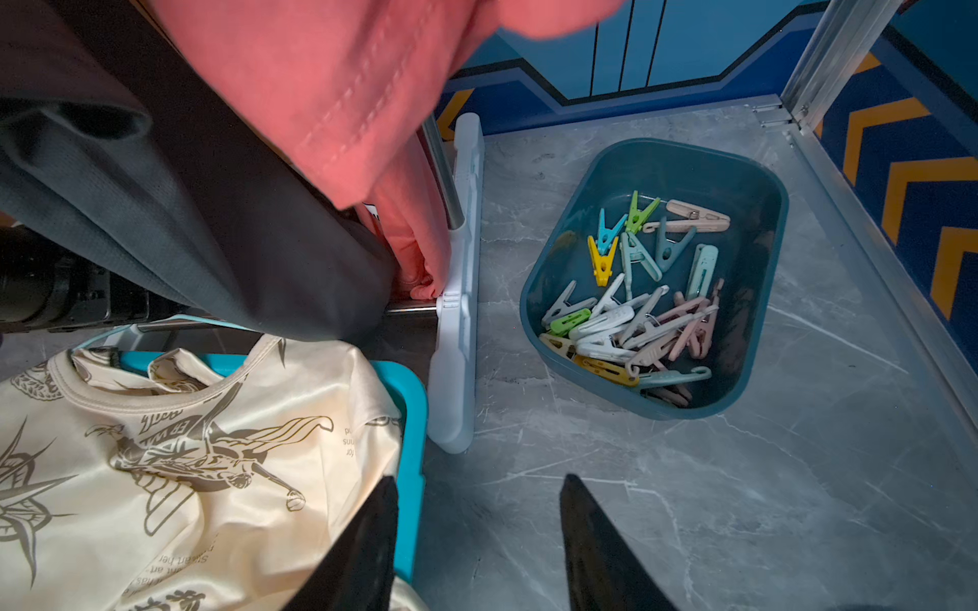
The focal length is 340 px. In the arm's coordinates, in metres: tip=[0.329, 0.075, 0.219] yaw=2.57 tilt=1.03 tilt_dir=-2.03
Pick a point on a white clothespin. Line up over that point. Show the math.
White clothespin: at (562, 308)
Where the gripper would land: (529, 517)
Error right in the image: about 0.043 m
Error up in the image: about 0.160 m
Image right, in the arm's axes = (cos(yaw), sin(yaw)) = (cos(2.57), sin(2.57)) = (-0.841, 0.541)
Image up, in the arm's axes = (-sin(yaw), cos(yaw)) = (-0.541, -0.841)
Move = error right * image right + error up * image up = 0.043 * (-0.841, 0.541) + 0.160 * (-0.541, -0.841) = (-0.123, -0.111) m
Target = tip + move = (0.329, 0.075) + (-0.123, -0.111) = (0.206, -0.036) m
Length of the move = sqrt((-0.123)^2 + (-0.111)^2) = 0.166 m
Lined up already (within 0.02 m)? 0.166 >= 0.02, so no
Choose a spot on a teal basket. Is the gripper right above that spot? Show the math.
Teal basket: at (405, 389)
Where the gripper would land: (529, 517)
Error right in the image: about -0.069 m
Error up in the image: about 0.064 m
Image right, in the arm's axes = (cos(yaw), sin(yaw)) = (cos(2.57), sin(2.57)) = (-0.841, 0.541)
Image up, in the arm's axes = (-sin(yaw), cos(yaw)) = (-0.541, -0.841)
Move = error right * image right + error up * image up = -0.069 * (-0.841, 0.541) + 0.064 * (-0.541, -0.841) = (0.023, -0.091) m
Target = tip + move = (0.329, 0.075) + (0.023, -0.091) = (0.352, -0.016) m
Length of the move = sqrt(0.023^2 + (-0.091)^2) = 0.094 m
Lined up (within 0.02 m)? 0.094 >= 0.02, so no
